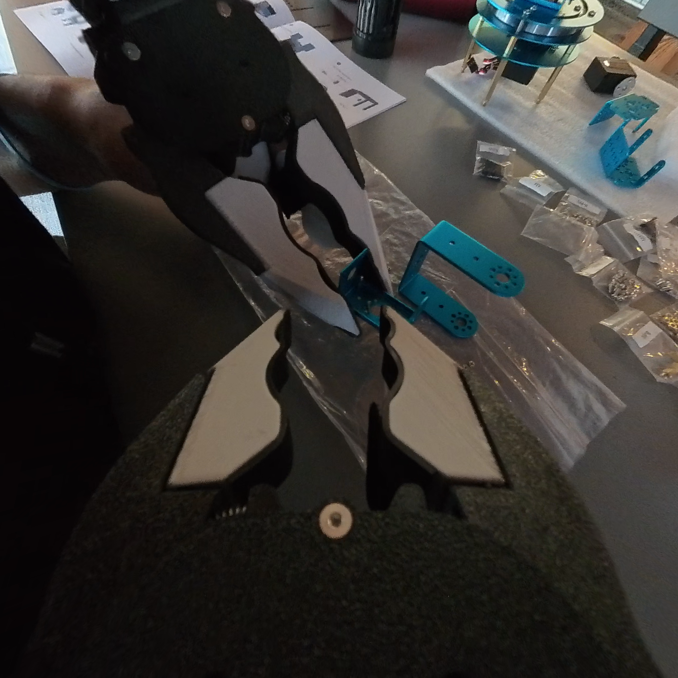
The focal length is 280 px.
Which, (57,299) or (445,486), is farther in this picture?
(57,299)

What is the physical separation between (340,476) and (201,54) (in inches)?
8.35

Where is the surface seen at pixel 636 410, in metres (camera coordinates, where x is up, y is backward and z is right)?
(-0.049, -0.195, 0.204)

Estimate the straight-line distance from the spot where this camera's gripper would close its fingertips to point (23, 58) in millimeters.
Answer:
487

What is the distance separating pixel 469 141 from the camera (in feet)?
1.01

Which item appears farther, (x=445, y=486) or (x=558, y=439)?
(x=558, y=439)

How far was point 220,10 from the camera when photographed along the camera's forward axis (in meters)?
0.12

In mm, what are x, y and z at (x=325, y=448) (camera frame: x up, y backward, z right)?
(-67, -174, -8)

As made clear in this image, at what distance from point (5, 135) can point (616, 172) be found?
512mm

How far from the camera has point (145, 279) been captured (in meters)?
0.21

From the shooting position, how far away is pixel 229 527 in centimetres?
5.1

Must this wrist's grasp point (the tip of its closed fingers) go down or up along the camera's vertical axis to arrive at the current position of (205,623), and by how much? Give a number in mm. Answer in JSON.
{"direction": "down", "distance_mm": 56}

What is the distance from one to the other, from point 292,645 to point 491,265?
0.18 meters

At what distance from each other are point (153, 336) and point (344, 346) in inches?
5.22

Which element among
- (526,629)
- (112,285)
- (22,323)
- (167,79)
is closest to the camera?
(526,629)

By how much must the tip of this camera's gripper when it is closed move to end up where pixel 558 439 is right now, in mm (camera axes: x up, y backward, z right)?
(-80, -32, 143)

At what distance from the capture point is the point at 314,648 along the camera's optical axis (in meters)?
0.04

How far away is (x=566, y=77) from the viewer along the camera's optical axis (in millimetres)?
368

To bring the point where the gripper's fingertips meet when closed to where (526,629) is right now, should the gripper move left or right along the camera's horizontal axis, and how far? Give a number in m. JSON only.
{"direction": "right", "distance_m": 0.027}

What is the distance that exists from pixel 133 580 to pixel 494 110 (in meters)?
0.47

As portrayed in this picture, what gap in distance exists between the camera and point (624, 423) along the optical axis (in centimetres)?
19.1

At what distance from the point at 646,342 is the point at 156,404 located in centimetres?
34.7

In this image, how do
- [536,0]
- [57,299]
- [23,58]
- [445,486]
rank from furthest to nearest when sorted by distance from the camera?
[23,58], [536,0], [57,299], [445,486]

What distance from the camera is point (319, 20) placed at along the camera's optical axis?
396 millimetres

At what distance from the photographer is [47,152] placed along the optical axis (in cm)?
18.5

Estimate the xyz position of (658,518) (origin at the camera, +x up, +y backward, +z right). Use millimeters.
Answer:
(-107, -169, 190)

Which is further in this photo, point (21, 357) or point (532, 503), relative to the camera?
point (21, 357)
